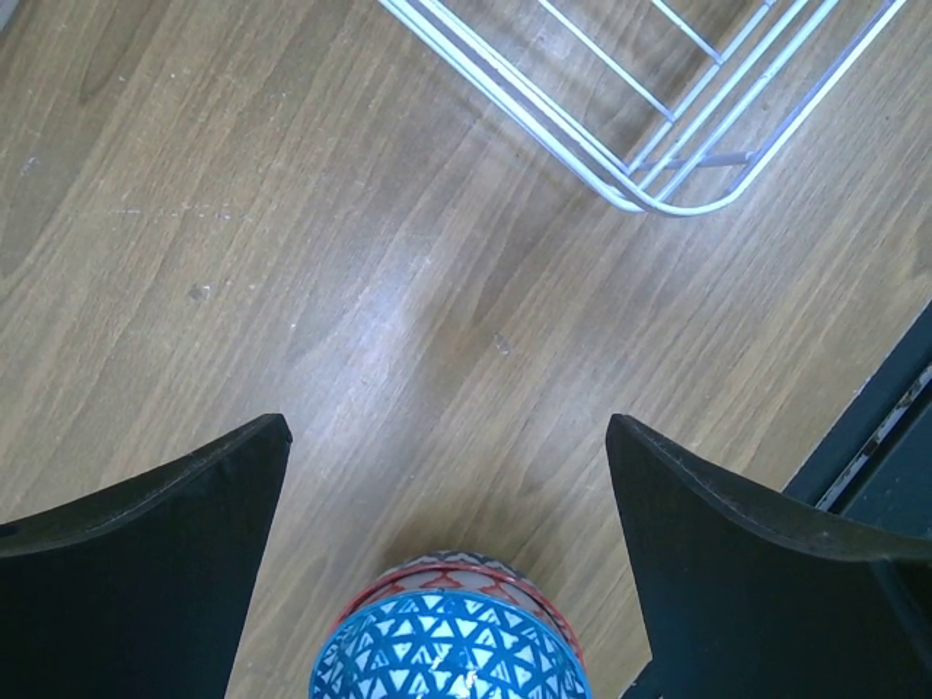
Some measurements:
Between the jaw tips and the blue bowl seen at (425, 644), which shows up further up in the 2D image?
The jaw tips.
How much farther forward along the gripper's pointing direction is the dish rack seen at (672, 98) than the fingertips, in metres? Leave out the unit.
0.180
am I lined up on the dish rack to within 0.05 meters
No.
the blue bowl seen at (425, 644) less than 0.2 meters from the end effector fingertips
Yes.
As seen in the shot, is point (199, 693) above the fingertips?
No.
